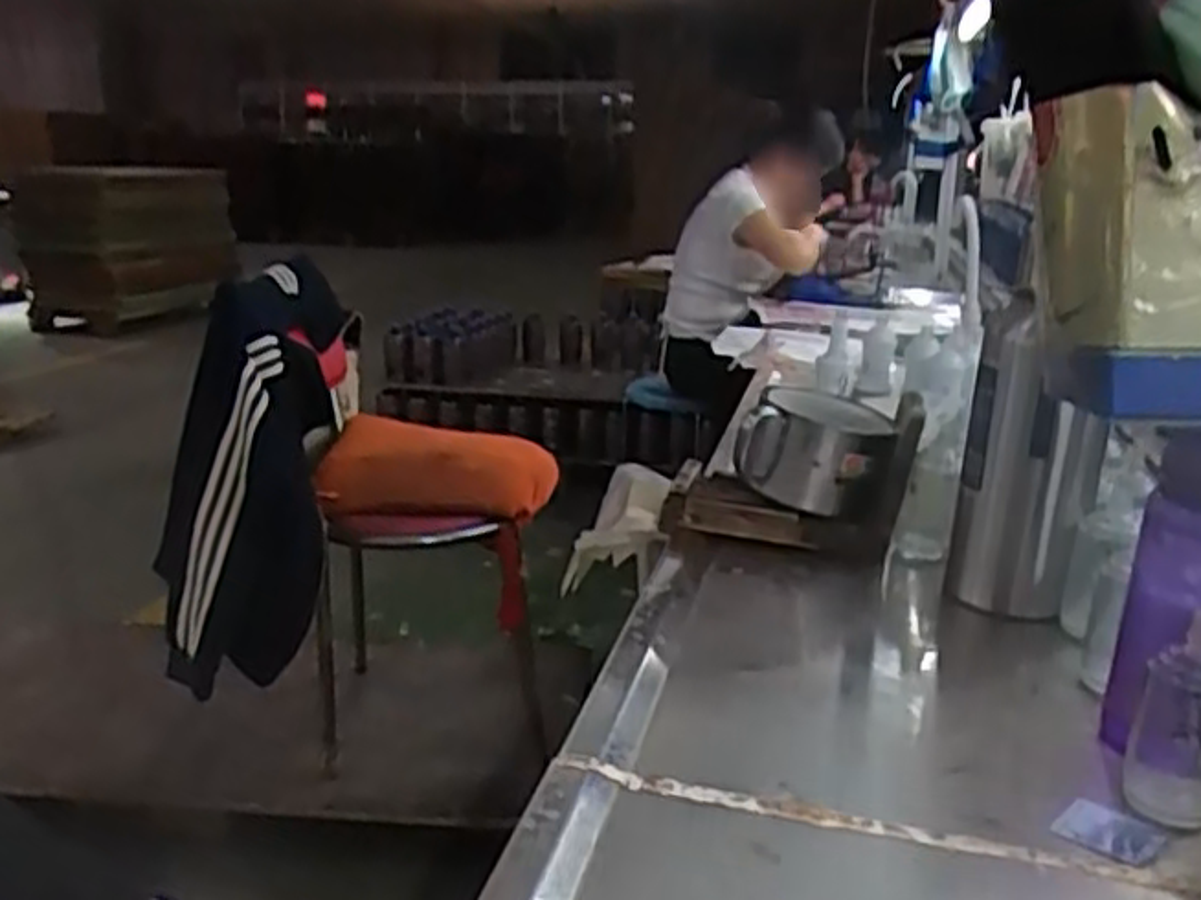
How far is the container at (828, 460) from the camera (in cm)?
106.8
